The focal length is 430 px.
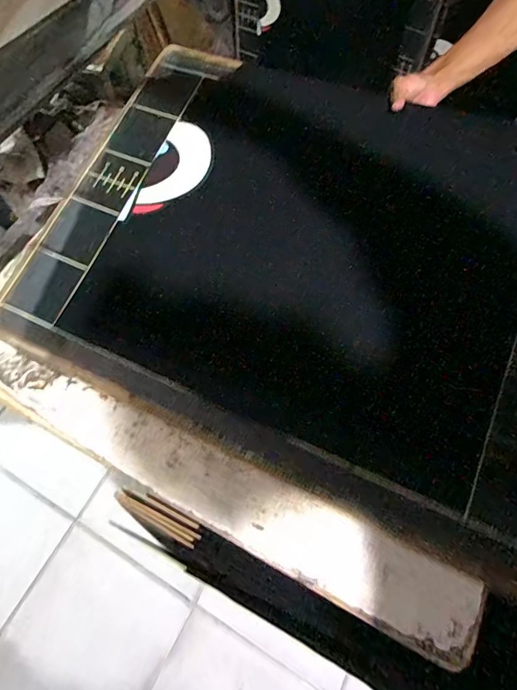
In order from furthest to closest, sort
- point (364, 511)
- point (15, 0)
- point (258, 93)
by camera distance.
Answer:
point (258, 93), point (364, 511), point (15, 0)

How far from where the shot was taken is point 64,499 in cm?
133.1

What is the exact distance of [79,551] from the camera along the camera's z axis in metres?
1.281

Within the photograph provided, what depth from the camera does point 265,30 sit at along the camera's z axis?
1657 millimetres

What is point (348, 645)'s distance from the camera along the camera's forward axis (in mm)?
681

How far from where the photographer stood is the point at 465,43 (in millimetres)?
663

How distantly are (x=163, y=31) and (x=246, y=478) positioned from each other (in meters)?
1.728

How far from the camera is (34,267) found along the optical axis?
0.676 metres

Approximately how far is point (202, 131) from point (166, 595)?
1160mm

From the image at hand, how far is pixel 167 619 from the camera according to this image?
4.013ft

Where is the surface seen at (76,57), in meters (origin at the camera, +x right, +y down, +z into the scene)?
(-0.365, -0.583, 0.817)

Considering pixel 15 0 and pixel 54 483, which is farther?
pixel 54 483

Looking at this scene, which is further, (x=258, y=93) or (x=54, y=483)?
(x=54, y=483)

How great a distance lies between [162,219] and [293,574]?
52.1 centimetres

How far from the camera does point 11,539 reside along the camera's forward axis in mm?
1323

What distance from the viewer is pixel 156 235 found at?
668 mm

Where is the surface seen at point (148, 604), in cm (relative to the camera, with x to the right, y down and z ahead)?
(-28.3, 65.9, 123.5)

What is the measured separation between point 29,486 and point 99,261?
3.159ft

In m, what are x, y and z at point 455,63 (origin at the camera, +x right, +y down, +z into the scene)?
(0.324, -0.464, 0.645)

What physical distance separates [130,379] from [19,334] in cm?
18.9

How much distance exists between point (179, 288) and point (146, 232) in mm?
109

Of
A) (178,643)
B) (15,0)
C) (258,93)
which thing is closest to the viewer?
(15,0)
